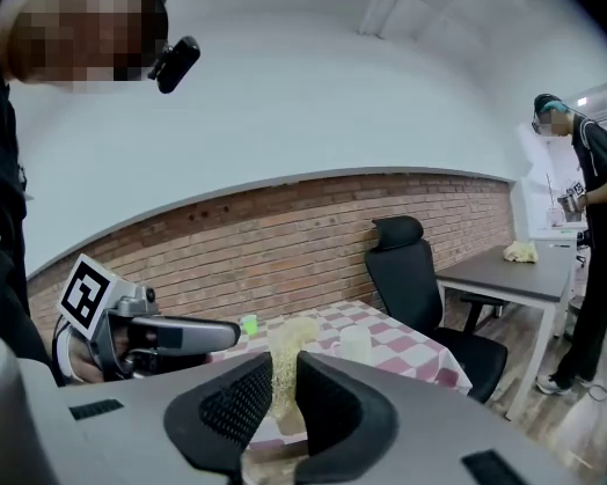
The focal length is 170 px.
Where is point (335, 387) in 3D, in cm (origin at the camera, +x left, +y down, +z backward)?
(-1.5, 6.1, -6.0)

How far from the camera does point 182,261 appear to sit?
806 mm

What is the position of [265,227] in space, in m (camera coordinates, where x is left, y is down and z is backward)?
(0.196, -0.081, -0.904)

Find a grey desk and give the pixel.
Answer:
[499,271]

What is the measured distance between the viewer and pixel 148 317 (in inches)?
4.97

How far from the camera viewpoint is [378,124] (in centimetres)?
93.1

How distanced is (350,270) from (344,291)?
0.123m

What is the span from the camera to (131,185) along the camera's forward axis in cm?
62.7

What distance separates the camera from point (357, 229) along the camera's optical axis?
1002mm

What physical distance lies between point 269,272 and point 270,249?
122mm

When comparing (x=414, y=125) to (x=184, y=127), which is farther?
(x=414, y=125)

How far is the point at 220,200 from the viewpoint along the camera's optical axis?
86.8cm

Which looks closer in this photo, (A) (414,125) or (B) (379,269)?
(B) (379,269)

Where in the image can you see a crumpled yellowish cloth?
(520, 250)

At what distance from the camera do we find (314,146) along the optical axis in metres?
0.833

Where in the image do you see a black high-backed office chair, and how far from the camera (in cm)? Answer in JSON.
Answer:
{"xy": [409, 269], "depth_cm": 88.6}

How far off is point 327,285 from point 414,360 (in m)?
0.602

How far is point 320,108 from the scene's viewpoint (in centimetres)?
85.4

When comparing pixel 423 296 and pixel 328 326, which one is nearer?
pixel 328 326

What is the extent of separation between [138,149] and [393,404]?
1.176 metres
